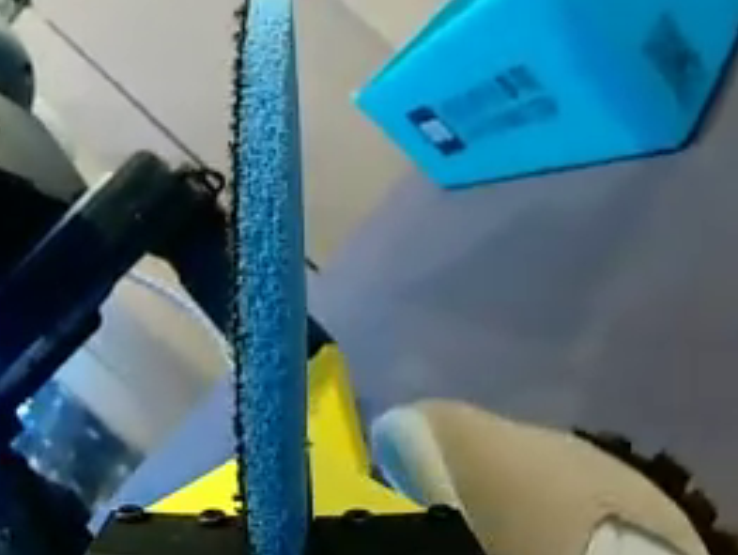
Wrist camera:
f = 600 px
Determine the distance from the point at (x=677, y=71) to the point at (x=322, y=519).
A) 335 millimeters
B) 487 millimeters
A

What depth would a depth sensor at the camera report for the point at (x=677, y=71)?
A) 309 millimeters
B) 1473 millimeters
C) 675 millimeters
A

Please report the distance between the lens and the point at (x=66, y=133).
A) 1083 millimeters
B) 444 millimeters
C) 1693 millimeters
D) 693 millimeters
C

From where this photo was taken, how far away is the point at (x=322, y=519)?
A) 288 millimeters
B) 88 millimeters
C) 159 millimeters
B

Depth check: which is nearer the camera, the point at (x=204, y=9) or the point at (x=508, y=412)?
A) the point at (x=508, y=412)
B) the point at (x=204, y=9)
A

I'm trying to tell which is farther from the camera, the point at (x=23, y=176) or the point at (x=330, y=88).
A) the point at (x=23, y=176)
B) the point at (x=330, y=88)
B

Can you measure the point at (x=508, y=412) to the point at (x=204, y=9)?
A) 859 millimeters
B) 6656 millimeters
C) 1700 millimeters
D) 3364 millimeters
C

